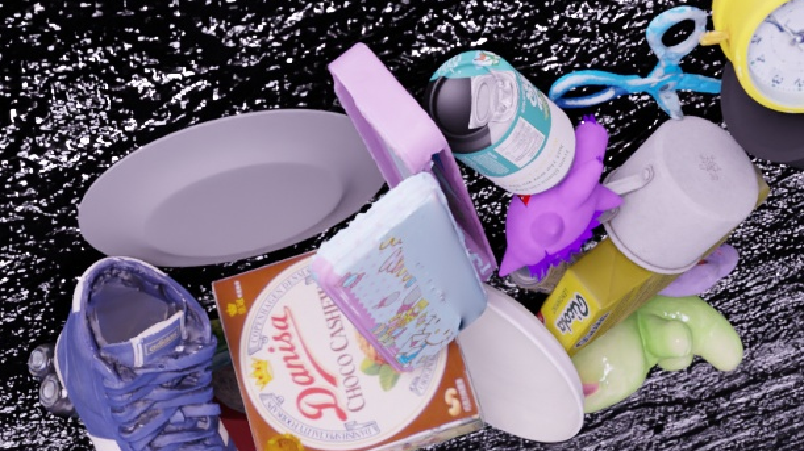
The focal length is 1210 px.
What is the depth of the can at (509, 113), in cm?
64.9
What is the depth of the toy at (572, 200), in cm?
72.4
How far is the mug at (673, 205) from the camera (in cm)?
78.3
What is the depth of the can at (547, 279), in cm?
92.8
